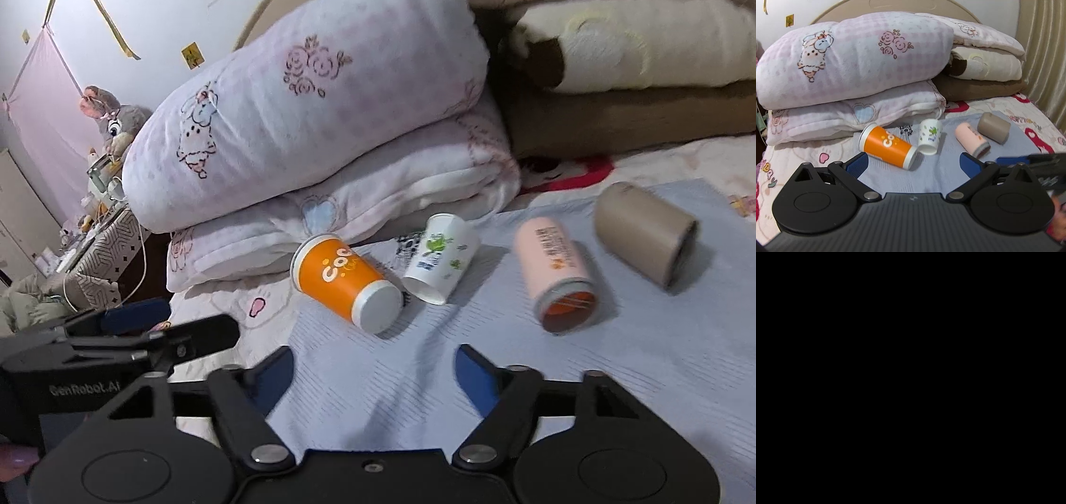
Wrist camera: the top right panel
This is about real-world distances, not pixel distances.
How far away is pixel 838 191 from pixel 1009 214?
0.259ft

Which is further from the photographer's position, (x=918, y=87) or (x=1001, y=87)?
(x=1001, y=87)

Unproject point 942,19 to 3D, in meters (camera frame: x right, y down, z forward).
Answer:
(0.125, -0.430, 0.497)

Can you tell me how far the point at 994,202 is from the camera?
0.165 feet

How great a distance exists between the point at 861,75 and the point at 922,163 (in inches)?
10.90

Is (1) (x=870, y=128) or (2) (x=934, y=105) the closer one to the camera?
(1) (x=870, y=128)

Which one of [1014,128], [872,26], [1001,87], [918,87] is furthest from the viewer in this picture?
[1001,87]

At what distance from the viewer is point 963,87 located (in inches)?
23.75

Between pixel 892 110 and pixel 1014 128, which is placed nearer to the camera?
pixel 892 110

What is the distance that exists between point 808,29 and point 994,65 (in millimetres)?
760

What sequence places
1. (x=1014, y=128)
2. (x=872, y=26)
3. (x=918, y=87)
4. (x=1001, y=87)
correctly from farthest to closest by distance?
(x=1001, y=87)
(x=1014, y=128)
(x=918, y=87)
(x=872, y=26)

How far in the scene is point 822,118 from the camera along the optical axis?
0.356 meters

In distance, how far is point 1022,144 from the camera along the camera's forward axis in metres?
0.428

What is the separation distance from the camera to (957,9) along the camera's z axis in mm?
736

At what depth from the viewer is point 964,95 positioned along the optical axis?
24.32 inches

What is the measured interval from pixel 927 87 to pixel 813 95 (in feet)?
1.143

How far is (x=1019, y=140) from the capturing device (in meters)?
0.440

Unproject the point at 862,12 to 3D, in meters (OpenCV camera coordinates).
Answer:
(-0.295, -0.626, 0.628)

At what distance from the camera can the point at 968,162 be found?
0.402 ft

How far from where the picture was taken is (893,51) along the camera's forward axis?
32.6 centimetres

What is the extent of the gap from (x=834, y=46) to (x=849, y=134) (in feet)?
0.909

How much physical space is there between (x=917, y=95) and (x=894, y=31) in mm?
203

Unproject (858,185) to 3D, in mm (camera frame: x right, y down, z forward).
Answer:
(-29, 35, 68)
